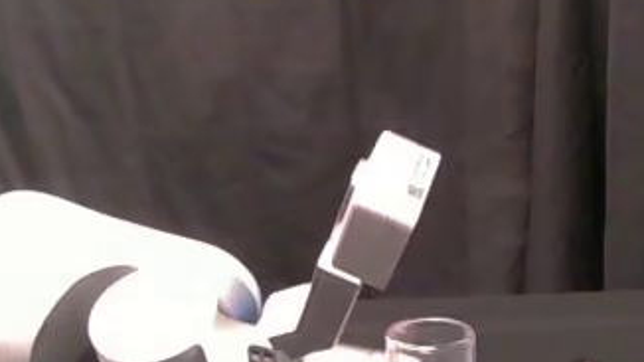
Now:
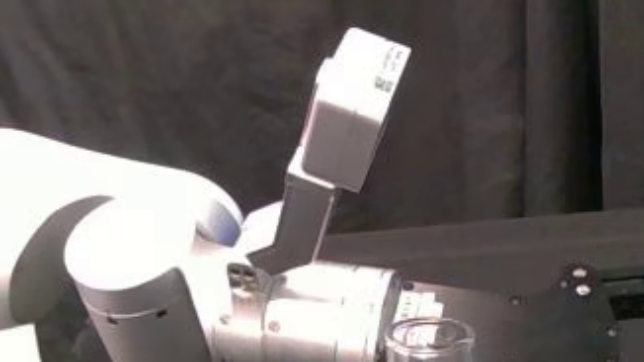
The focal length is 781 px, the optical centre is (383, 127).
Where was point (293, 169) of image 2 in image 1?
[322, 263]
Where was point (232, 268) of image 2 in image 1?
[253, 349]
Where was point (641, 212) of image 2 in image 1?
out of view
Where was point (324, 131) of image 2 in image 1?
[357, 233]
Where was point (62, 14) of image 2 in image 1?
[77, 61]
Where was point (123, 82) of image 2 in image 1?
[133, 130]
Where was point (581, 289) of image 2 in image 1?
out of view
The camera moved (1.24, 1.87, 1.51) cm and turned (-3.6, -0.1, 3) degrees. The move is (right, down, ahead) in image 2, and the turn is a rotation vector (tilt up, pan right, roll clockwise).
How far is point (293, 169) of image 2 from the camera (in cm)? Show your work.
Match in image 1: (322, 263)
Lens distortion: small
Corrected for the turn = (322, 263) rotated by (3.6, 0.1, -3) degrees = (330, 216)
Parallax in y = 216 - 169 = 47 px
Pixels from centre = 216 - 127 = 89 px
Depth = (focal length × move down - pixels from centre × move ahead) / parallax = (781 × 1.87 - 89 × 1.51) / 47 = (1460.47 - 134.39) / 47 = 1326.08 / 47 = 28.2 cm
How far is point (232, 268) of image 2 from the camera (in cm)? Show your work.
Match in image 1: (253, 349)
Lens distortion: small
Corrected for the turn = (253, 349) rotated by (3.6, 0.1, -3) degrees = (267, 303)
Parallax in x = 267 - 232 = 35 px
Pixels from centre = 267 - 383 = -116 px
Depth = (focal length × move right - pixels from centre × move ahead) / parallax = (781 × 1.24 - (-116) × 1.51) / 35 = (968.44 - (-175.16)) / 35 = 1143.6 / 35 = 32.7 cm
